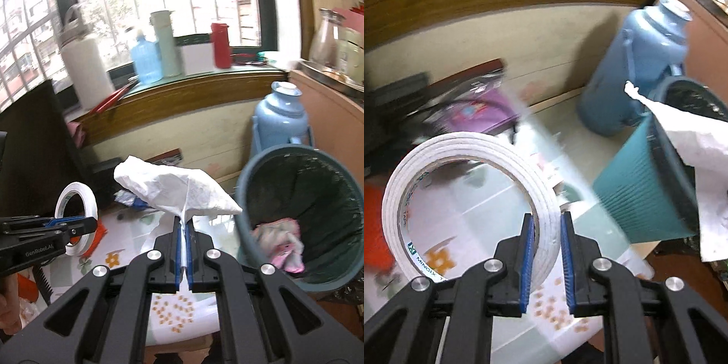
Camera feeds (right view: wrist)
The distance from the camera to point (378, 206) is 0.28 meters.
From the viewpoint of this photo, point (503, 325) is 0.29 meters away.
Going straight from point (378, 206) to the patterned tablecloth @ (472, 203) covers 0.14 meters.
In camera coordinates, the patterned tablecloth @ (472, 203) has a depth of 0.34 meters.
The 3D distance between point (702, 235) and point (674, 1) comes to 0.43 meters.
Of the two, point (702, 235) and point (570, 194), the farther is point (570, 194).
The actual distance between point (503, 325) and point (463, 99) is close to 0.35 meters.
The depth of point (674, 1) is 0.30 meters.
